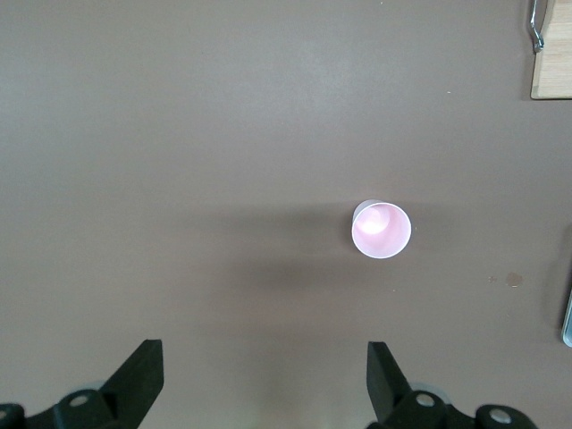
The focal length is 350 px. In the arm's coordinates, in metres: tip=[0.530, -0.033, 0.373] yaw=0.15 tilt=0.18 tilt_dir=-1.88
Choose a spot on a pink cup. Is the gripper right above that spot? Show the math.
Pink cup: at (380, 225)
Where the gripper would land: (301, 197)
Gap right in the picture ≈ 0.120 m
Gap up in the picture ≈ -0.043 m
Picture right, in the arm's axes = (cos(yaw), sin(yaw)) = (cos(0.15), sin(0.15)) = (0.989, 0.149)
Picture up, in the arm's axes = (-sin(yaw), cos(yaw)) = (-0.149, 0.989)
Move = gap right * picture right + gap up * picture up = 0.120 * (0.989, 0.149) + (-0.043) * (-0.149, 0.989) = (0.125, -0.025) m
Goal = tip + move = (0.530, -0.033) + (0.125, -0.025) = (0.655, -0.058) m
Length of the move = sqrt(0.125^2 + (-0.025)^2) = 0.127 m
Lined up (within 0.02 m)? 0.127 >= 0.02, so no
